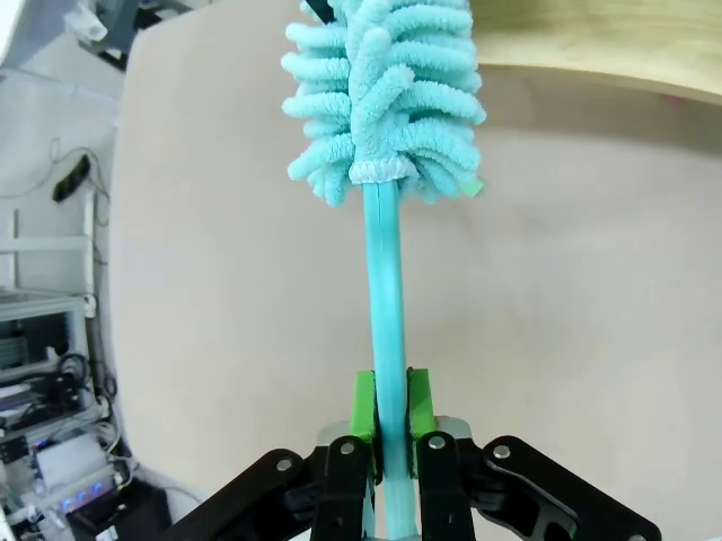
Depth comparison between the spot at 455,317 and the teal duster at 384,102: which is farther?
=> I think the spot at 455,317.
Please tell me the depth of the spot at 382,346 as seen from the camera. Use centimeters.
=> I'd estimate 12.5 cm.
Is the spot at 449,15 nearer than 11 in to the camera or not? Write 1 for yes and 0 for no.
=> 1
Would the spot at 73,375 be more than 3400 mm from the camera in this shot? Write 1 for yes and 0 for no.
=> 0
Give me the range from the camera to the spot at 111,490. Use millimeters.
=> That's 1510 mm.
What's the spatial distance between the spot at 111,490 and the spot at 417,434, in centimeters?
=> Somewhere around 210.8 cm.
